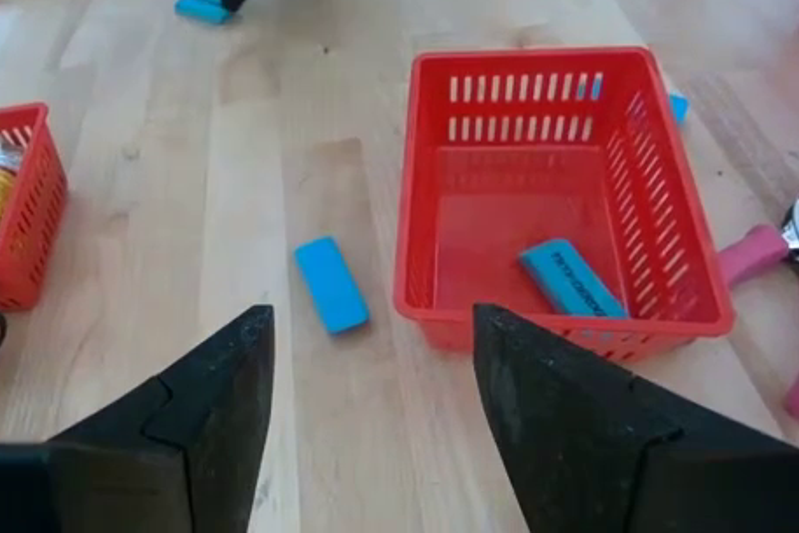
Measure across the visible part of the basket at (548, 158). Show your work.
True span ≈ 11.4 cm
Opposite edges: (401, 205), (700, 205)
Span in pixels = 700 - 401 = 299 px
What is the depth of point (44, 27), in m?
0.49
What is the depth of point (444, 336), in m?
0.24
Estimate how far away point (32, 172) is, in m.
0.30
